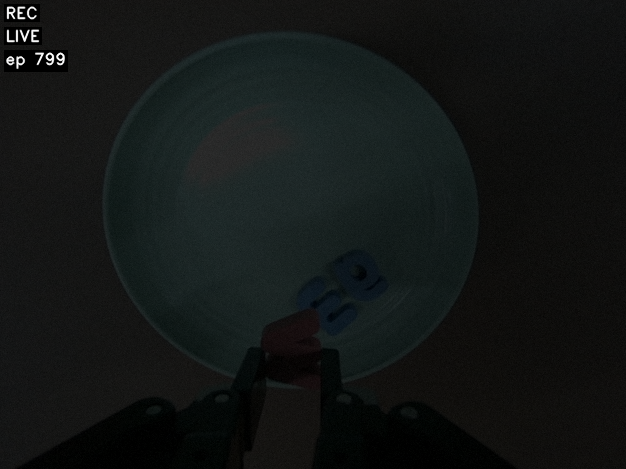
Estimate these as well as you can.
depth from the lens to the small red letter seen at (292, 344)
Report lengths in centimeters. 15.1
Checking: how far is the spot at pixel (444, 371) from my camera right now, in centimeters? 26.2
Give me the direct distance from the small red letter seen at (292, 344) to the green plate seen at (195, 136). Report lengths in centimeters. 12.5
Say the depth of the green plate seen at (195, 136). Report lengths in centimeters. 20.5
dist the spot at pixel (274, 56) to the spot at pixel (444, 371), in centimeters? 22.5
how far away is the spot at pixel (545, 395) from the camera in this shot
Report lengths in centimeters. 26.7
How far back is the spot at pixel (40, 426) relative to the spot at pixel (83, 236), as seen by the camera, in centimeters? 5.9
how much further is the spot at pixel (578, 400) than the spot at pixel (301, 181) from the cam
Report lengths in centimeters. 5.2
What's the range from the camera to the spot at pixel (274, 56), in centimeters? 17.9
